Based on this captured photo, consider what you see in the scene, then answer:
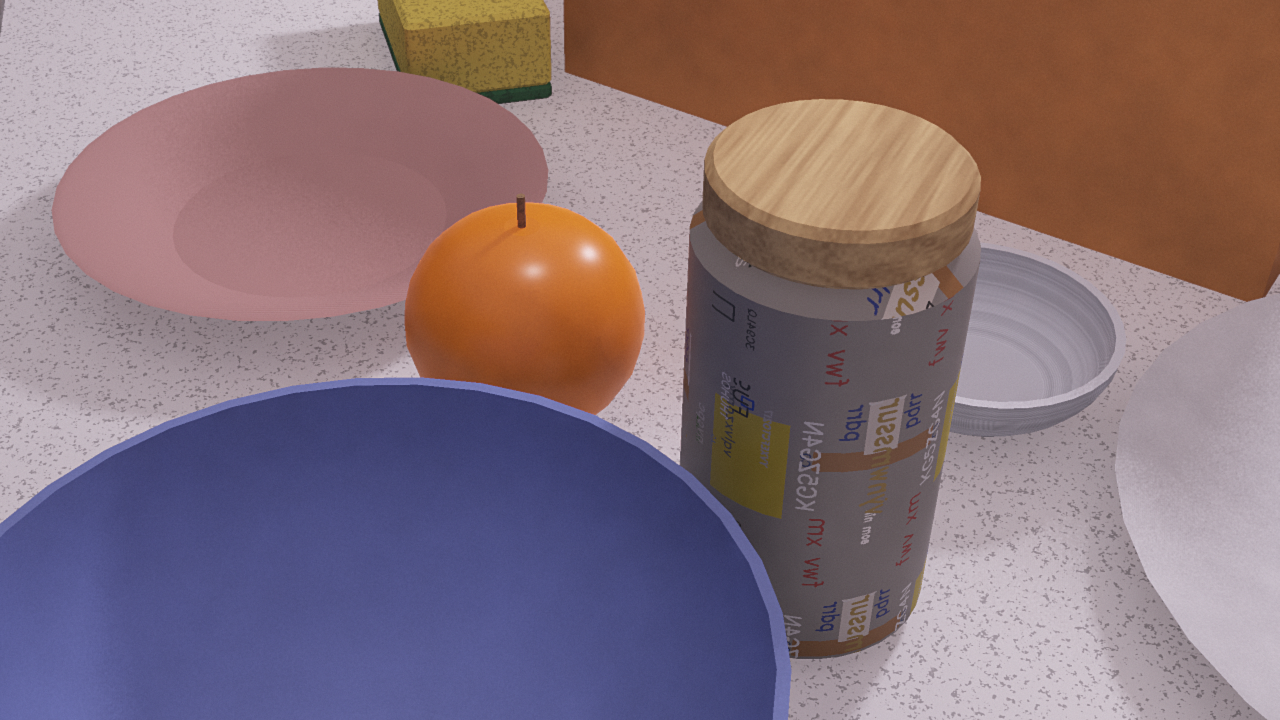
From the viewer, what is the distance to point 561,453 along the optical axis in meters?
0.383

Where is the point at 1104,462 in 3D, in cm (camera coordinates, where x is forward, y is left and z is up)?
(46.7, -14.1, -3.1)

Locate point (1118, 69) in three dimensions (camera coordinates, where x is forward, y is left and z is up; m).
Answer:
(0.519, -0.162, 0.098)

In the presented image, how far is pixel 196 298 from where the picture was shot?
0.504 meters

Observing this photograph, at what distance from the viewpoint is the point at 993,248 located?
50.9 cm

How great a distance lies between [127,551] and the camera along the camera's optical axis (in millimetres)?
370

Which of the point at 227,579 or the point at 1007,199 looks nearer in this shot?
the point at 227,579

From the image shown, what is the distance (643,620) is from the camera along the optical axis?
0.371 meters

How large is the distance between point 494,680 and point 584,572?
3.6 cm

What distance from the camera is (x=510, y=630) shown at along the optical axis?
0.389 meters

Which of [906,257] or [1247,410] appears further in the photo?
[1247,410]

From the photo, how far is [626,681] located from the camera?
0.370 meters

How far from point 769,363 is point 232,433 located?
0.447 feet

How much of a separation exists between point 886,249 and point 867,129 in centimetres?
4.5

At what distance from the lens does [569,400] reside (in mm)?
441

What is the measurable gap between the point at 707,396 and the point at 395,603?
0.101m

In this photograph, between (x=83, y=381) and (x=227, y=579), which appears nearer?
(x=227, y=579)

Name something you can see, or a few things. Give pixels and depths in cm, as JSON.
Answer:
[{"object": "jar", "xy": [830, 352], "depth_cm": 33.5}, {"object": "sponge", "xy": [473, 44], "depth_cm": 62.1}]
